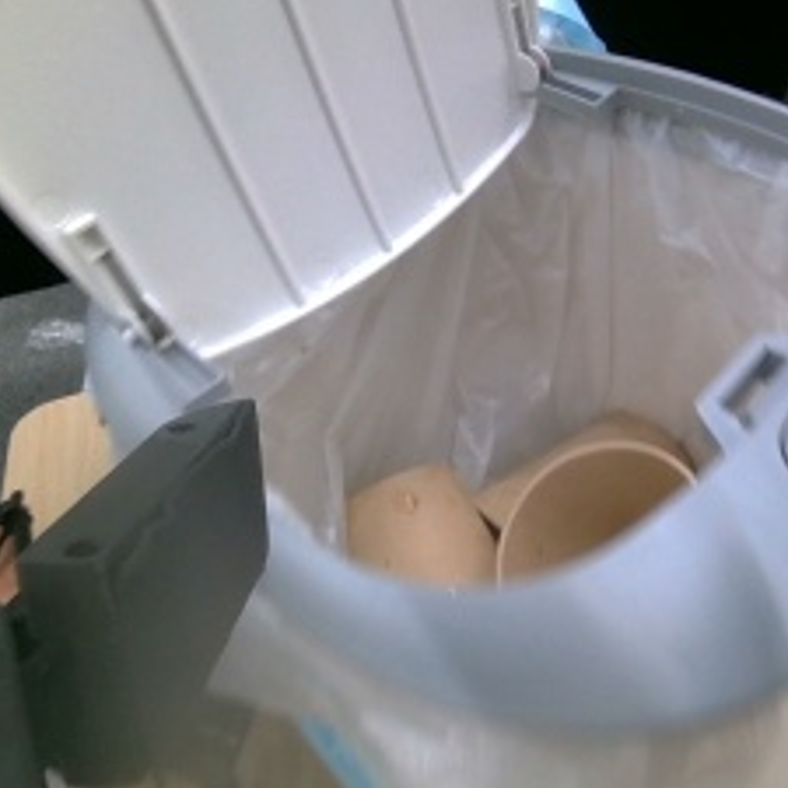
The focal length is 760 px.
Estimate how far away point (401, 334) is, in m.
0.295
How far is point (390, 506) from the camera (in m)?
0.298
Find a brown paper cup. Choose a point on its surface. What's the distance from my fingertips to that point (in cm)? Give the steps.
Where the fingertips would meet: pixel (541, 453), depth ≈ 11.2 cm
Brown paper cup: pixel (418, 530), depth ≈ 29.5 cm
Forward = object depth − fingertip depth = 29.5 − 11.2 = 18.3 cm
Right of the fingertips ≈ -3.3 cm
Down from the fingertips ≈ 4.4 cm
Distance = √(forward² + right² + down²) = √(18.3² + (-3.3)² + 4.4²) = 19.1 cm
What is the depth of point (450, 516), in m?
0.300
